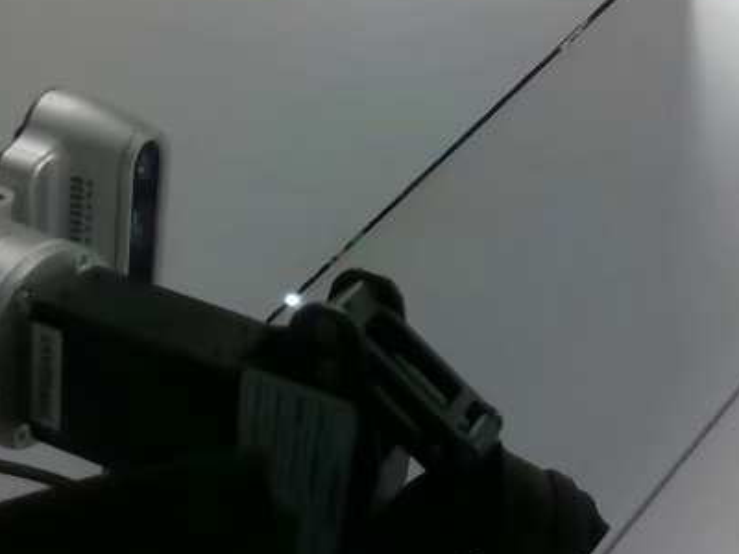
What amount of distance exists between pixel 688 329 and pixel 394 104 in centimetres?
35.2

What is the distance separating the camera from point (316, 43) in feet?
3.065

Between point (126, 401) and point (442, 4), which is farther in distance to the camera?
point (442, 4)

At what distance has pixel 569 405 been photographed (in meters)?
0.756

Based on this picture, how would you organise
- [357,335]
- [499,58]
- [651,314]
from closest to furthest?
1. [357,335]
2. [651,314]
3. [499,58]

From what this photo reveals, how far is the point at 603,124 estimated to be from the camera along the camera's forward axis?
973mm

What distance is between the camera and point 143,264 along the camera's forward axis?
1.203ft

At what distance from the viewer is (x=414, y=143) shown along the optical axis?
3.292 ft

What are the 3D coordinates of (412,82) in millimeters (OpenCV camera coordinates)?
(38, -172, 992)

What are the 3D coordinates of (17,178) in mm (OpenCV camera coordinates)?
(-104, -29, 334)

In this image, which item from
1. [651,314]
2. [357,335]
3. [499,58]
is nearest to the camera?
[357,335]

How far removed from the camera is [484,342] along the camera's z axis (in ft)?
2.734

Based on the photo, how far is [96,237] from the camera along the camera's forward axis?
350 millimetres

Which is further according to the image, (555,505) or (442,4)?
(442,4)

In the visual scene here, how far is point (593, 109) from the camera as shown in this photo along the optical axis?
0.993 m

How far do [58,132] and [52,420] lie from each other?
103 millimetres

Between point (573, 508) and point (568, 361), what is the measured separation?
558 mm

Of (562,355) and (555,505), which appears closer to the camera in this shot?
(555,505)

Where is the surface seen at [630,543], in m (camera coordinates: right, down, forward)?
(0.154, 0.158, 0.660)

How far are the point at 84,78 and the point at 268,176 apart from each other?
0.169 metres

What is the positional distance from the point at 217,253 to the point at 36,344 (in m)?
0.647

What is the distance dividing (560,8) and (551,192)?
24.4 centimetres

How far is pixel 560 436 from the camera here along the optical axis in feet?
2.426
